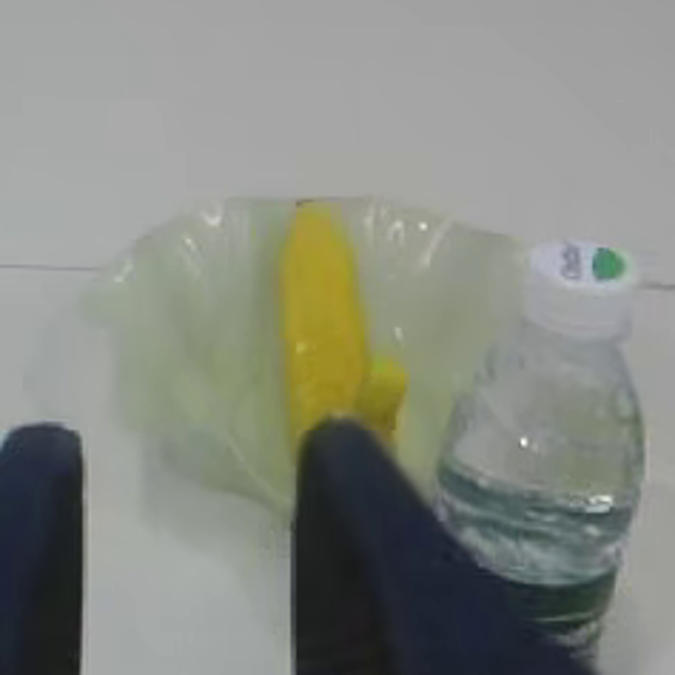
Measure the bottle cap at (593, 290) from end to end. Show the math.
True size: about 2.9 cm
Opposite edges: (525, 290), (636, 290)
Size in pixels = 636 - 525 = 111 px
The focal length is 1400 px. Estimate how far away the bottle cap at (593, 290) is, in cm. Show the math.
Depth = focal length * true size / size in pixels = 1400 * 2.9 / 111 = 36.6 cm
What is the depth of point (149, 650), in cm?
49.6
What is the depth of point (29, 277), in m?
0.708
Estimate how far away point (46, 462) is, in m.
0.108
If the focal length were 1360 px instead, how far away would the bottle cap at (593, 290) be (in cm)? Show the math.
Depth = focal length * true size / size in pixels = 1360 * 2.9 / 111 = 35.5 cm
